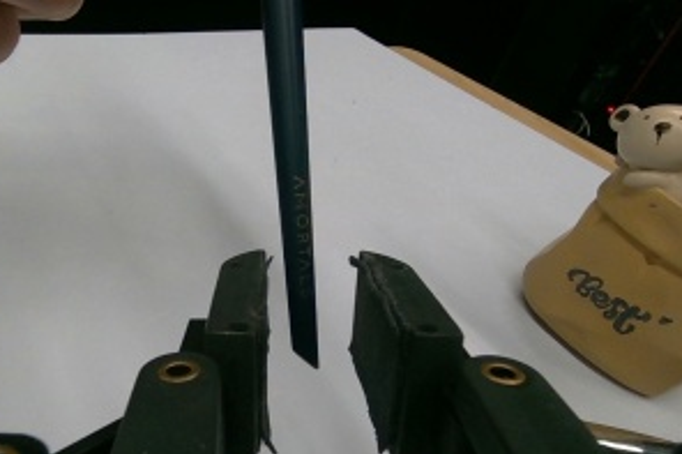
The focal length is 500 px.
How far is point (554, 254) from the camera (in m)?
0.222
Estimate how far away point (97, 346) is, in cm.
18.5
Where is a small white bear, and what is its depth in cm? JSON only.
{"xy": [667, 132], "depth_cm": 17.3}
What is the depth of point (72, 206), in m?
0.245
